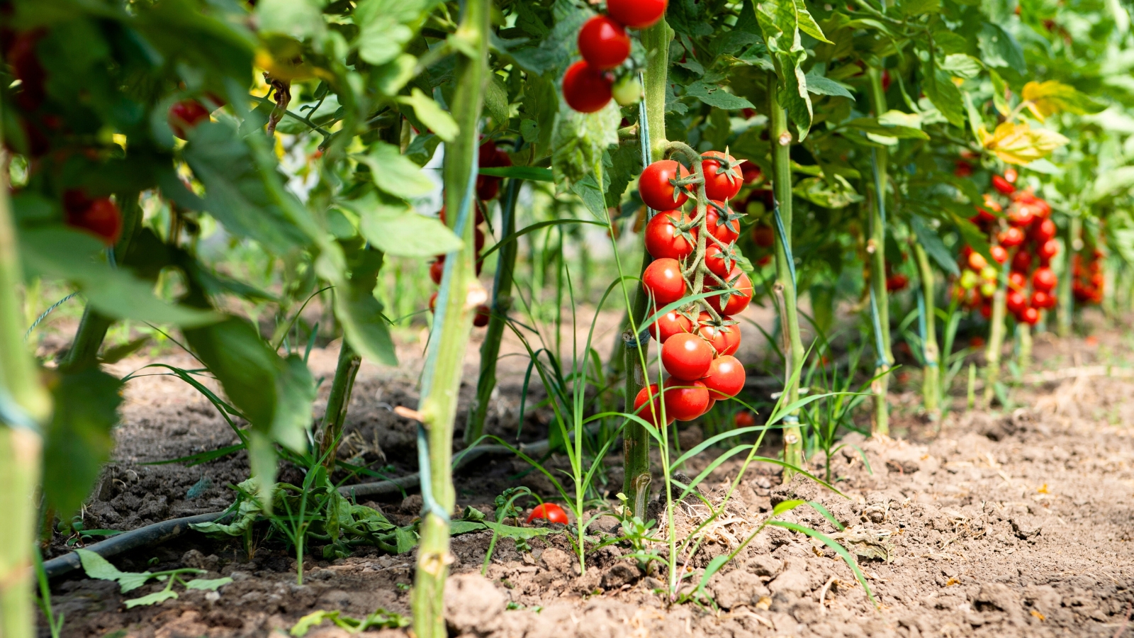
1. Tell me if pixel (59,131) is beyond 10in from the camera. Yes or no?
Yes
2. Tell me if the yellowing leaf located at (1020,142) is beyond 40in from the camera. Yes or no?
Yes
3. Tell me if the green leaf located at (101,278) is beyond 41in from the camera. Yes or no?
No
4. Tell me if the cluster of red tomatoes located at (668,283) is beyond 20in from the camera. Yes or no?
Yes
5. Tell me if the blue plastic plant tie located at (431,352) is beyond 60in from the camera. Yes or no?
No
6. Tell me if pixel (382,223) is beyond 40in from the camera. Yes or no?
No
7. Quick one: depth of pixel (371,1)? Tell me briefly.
Pixel (371,1) appears at a camera distance of 24.8in.
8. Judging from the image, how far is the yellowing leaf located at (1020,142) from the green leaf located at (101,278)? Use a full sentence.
The distance separating the yellowing leaf located at (1020,142) and the green leaf located at (101,278) is roughly 43.8in.
